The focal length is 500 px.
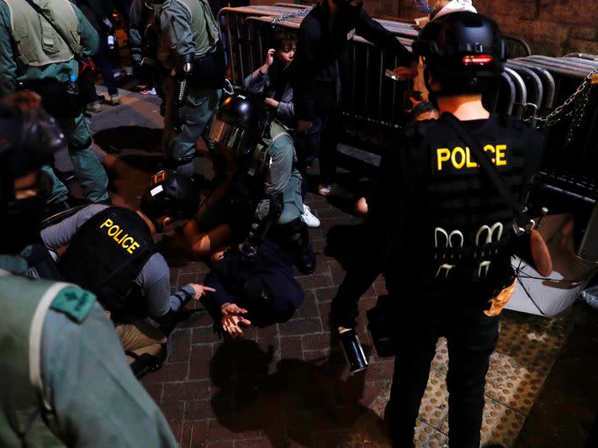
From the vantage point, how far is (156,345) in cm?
362

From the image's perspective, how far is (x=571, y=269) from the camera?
4.06 m

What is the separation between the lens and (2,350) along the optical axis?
4.01 ft

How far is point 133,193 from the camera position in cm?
595

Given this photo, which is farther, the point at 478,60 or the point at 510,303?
the point at 510,303

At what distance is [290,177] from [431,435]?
2354 millimetres

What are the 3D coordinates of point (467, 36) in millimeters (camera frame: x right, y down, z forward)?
(679, -758, 2025)

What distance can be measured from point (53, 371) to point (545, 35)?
6.68 m

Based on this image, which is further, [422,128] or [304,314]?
[304,314]

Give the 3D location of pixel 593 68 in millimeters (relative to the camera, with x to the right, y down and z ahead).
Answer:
(2429, -1285, 4154)

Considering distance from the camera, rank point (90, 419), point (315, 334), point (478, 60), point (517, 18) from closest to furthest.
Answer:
point (90, 419)
point (478, 60)
point (315, 334)
point (517, 18)

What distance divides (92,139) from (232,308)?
14.9 feet

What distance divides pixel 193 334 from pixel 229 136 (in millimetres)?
1602

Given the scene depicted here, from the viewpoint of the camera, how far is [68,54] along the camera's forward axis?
4.85 metres

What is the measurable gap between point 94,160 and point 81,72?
3.02 feet

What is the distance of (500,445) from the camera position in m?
3.08

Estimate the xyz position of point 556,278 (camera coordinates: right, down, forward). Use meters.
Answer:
(2.06, 0.44, 4.01)

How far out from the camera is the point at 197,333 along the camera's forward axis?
157 inches

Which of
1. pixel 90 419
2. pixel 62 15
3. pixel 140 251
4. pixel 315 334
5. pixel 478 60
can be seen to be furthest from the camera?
pixel 62 15

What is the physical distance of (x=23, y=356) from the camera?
122 cm

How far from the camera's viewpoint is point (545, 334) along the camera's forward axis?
385 cm

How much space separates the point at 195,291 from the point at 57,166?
385 cm

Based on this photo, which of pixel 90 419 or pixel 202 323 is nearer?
pixel 90 419
